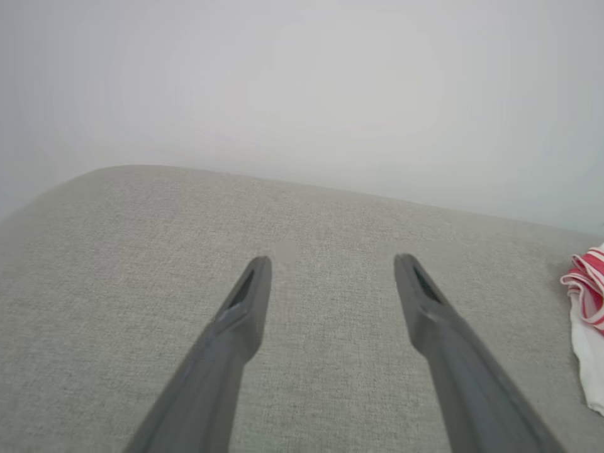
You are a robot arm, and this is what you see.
Operator: Does pixel <557, 118> or pixel <241, 327> sit farther from the camera?
Robot: pixel <557, 118>
Operator: Does pixel <548, 315> or pixel <567, 212> sit farther from the camera?
Robot: pixel <567, 212>
Operator: Does pixel <105, 162> or pixel <123, 324> sit farther from the camera?
Robot: pixel <105, 162>
